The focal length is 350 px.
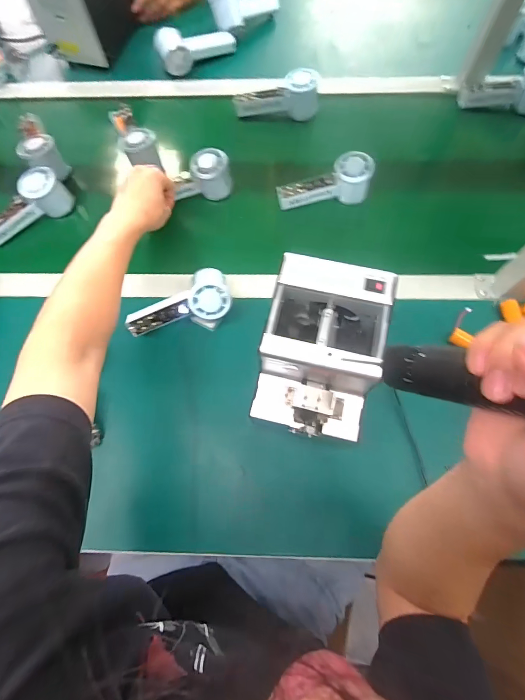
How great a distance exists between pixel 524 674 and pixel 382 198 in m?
1.062

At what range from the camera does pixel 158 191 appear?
1.683ft

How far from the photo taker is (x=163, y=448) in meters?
0.480

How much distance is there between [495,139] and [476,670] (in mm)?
1092

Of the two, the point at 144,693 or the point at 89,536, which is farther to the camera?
the point at 89,536

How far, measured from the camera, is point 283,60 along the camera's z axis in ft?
2.477

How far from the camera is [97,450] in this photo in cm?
46.3

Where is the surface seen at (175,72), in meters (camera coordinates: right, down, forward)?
(-0.174, -0.554, 0.700)

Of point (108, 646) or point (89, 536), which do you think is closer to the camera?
point (108, 646)

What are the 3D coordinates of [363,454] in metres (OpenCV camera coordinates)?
(0.136, 0.142, 0.475)

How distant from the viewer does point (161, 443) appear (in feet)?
1.586

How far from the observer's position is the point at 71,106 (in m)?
0.687

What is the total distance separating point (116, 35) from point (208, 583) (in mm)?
1046

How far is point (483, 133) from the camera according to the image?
29.06 inches

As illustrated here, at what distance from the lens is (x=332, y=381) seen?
0.410m

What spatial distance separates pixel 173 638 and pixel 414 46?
1.115m

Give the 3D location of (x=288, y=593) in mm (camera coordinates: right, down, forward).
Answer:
(40, 376, 543)

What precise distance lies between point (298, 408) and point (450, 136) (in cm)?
76.6

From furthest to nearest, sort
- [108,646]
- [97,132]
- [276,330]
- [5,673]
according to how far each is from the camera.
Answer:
[97,132] → [276,330] → [108,646] → [5,673]

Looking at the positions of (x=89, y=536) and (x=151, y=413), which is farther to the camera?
(x=151, y=413)

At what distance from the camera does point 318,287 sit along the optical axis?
38.2cm

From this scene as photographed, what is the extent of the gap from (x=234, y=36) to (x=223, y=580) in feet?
3.370

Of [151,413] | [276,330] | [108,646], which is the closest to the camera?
[108,646]
